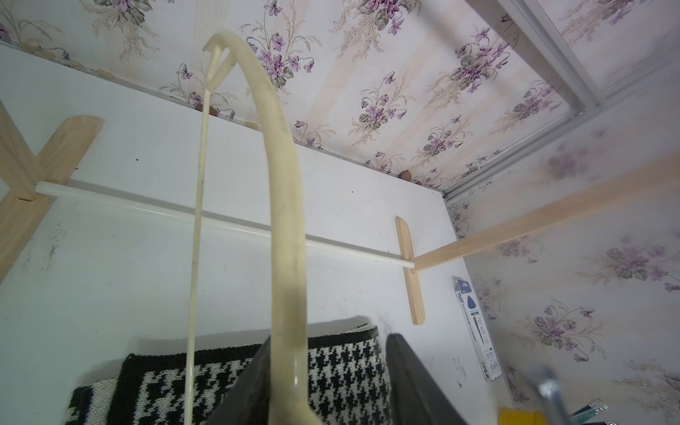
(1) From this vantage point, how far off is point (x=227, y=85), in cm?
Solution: 43.3 cm
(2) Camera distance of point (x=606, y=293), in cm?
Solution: 51.5 cm
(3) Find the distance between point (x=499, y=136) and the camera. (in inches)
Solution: 25.2 in
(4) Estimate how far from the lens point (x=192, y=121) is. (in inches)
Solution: 16.3 in
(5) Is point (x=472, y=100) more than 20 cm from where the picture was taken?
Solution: yes
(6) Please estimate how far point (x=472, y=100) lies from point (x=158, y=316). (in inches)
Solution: 26.5 in
